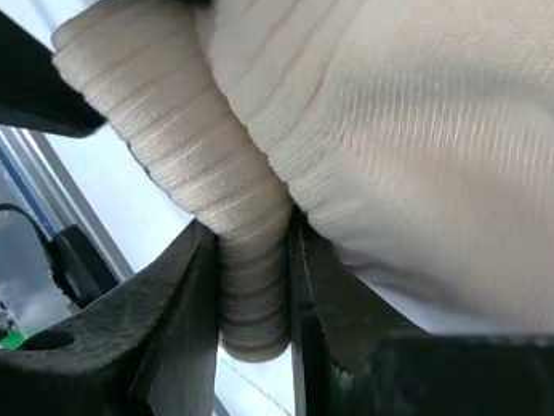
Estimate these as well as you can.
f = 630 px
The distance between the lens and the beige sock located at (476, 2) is 8.1 centimetres.
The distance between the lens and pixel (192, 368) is 10.4 centimetres.
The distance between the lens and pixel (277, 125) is 11.4 centimetres.
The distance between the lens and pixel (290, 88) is 10.8 centimetres.
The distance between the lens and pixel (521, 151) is 8.9 centimetres.
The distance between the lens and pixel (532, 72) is 8.0 centimetres.
